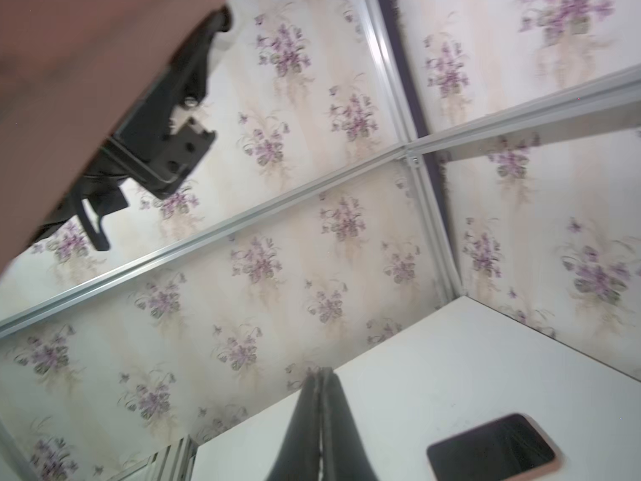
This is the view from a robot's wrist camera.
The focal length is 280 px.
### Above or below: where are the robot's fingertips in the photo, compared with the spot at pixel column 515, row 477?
above

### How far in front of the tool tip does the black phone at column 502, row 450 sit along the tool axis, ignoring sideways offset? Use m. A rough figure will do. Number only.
0.16

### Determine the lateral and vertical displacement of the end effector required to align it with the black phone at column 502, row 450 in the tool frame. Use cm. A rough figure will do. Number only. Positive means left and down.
-25, 33

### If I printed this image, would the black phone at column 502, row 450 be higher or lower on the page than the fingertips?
lower

